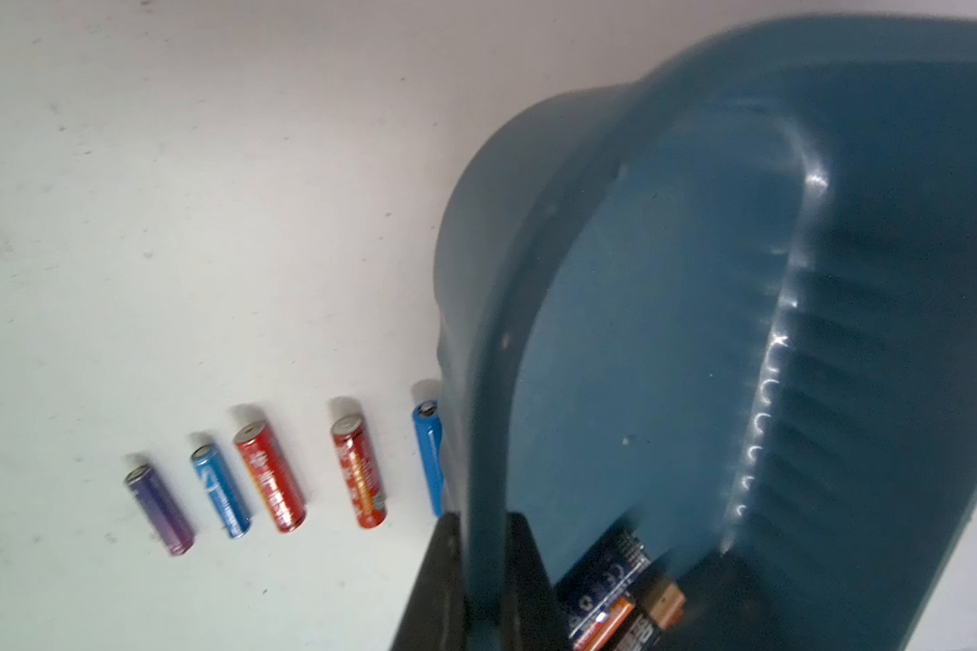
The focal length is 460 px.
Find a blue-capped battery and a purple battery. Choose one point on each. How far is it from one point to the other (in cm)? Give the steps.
Blue-capped battery: at (207, 460), depth ≈ 19.7 cm
Purple battery: at (143, 480), depth ≈ 20.1 cm
Gap across the image ≈ 3.2 cm
Depth gap = 20.1 - 19.7 = 0.4 cm
Straight-line distance = sqrt(gap across the image^2 + depth gap^2) = sqrt(3.2^2 + 0.4^2) = 3.2 cm
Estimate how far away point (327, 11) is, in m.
0.15
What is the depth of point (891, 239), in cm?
14.6
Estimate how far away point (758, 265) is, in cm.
16.1
